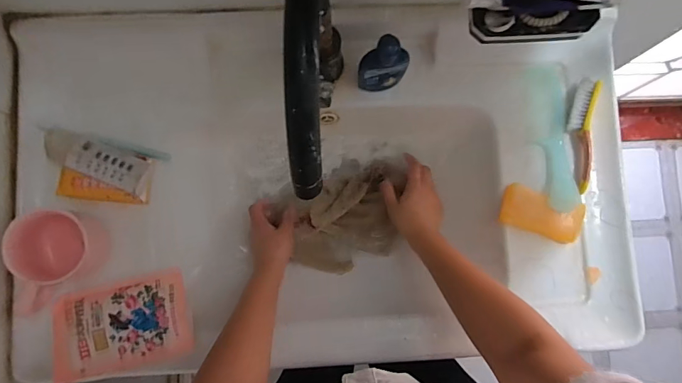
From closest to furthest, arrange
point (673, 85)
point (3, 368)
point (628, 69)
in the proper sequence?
1. point (3, 368)
2. point (628, 69)
3. point (673, 85)

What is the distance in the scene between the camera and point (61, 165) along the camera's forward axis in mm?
541

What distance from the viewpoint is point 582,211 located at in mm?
566

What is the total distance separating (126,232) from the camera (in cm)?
56.4

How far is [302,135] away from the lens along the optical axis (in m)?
0.270

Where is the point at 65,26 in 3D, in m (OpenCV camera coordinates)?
(-0.355, -0.213, 0.549)

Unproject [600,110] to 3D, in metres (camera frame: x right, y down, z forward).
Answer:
(0.358, -0.112, 0.571)

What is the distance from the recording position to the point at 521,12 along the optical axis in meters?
0.436

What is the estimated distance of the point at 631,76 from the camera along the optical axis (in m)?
1.214

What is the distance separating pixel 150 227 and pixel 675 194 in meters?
1.705

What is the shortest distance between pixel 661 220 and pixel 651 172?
0.173 meters

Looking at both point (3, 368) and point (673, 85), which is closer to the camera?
point (3, 368)

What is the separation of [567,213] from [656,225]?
119.3cm

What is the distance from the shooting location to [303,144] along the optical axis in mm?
273

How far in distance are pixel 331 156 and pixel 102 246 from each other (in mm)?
347

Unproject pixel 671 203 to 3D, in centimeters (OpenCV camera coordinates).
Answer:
(117.2, 4.2, 145.6)

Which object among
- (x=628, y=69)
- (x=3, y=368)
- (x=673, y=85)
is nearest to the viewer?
(x=3, y=368)

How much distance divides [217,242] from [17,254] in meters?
0.224

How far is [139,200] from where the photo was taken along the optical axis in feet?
1.798

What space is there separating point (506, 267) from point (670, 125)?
4.534ft

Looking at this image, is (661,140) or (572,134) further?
(661,140)

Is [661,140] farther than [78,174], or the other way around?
[661,140]

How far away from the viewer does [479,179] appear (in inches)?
24.42
